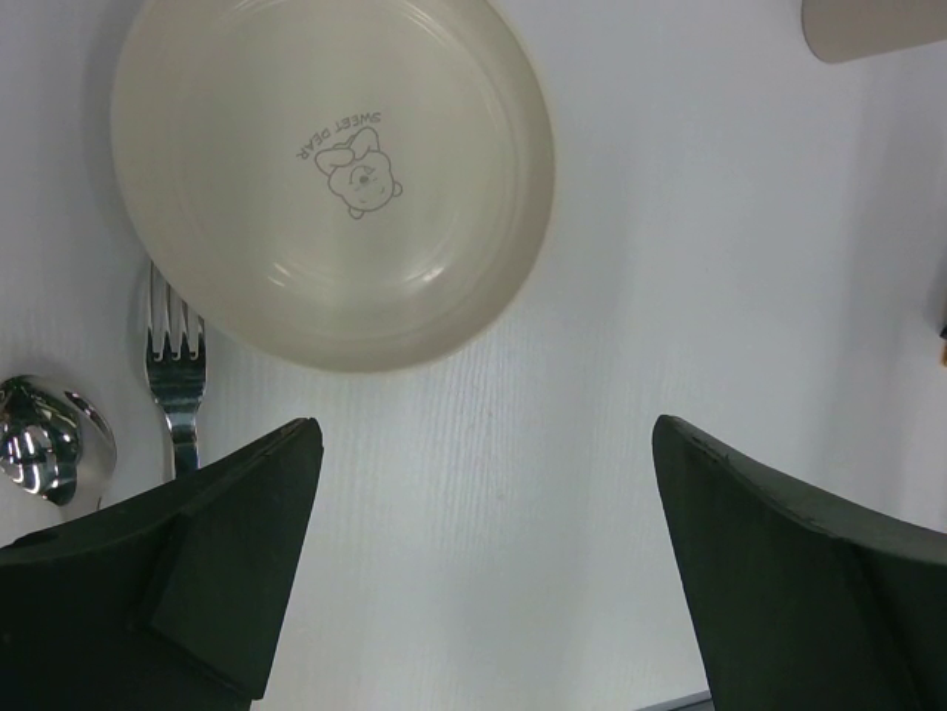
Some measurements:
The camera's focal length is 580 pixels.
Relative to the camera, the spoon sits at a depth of 22.6 centimetres.
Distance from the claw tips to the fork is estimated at 16.8 centimetres.
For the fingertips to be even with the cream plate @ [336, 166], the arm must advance 16.5 centimetres.
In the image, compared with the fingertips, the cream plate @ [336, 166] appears higher.
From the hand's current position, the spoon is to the left.
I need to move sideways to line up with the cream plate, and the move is 7.2 centimetres left.
